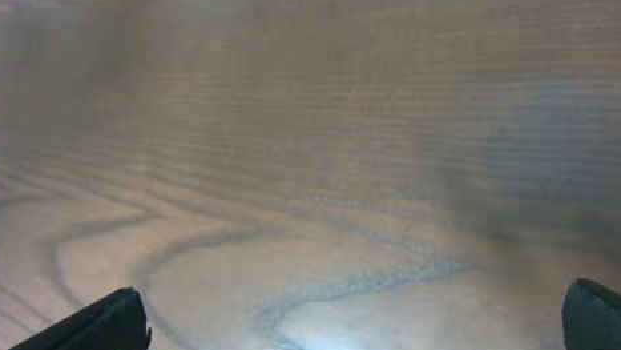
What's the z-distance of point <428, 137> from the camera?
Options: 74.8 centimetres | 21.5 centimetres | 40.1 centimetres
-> 21.5 centimetres
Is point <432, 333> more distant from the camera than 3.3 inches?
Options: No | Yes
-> Yes
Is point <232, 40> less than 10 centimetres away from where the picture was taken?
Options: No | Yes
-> No
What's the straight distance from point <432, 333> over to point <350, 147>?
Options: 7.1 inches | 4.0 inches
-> 4.0 inches
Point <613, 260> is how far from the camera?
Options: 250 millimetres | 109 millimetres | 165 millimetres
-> 165 millimetres
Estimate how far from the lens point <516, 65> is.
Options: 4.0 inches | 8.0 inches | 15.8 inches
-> 8.0 inches
